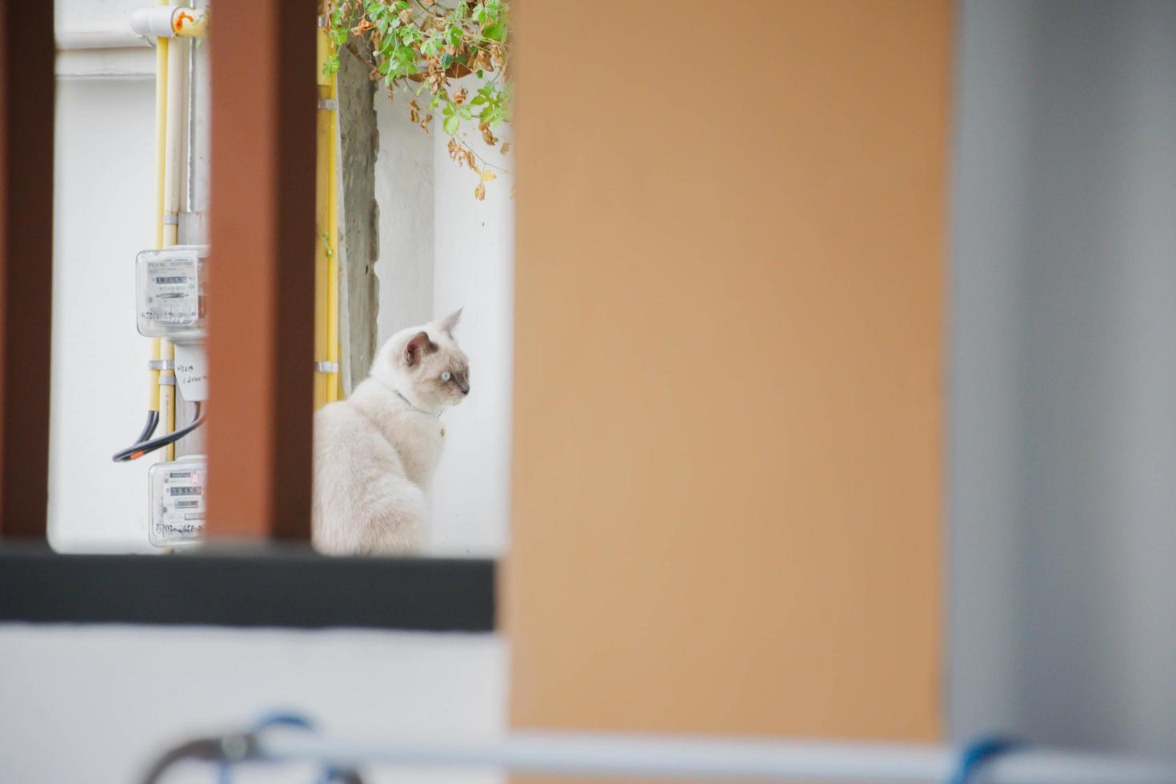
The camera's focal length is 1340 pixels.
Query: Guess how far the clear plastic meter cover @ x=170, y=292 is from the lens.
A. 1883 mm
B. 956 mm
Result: A
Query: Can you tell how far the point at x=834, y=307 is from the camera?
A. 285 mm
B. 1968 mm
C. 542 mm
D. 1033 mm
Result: D
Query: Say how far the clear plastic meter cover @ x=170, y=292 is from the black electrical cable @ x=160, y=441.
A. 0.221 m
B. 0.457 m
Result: A
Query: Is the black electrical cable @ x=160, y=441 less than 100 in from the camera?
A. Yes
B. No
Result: A
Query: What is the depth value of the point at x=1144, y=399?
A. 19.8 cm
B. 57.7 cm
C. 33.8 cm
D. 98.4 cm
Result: D
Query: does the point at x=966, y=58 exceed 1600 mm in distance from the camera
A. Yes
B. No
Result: B
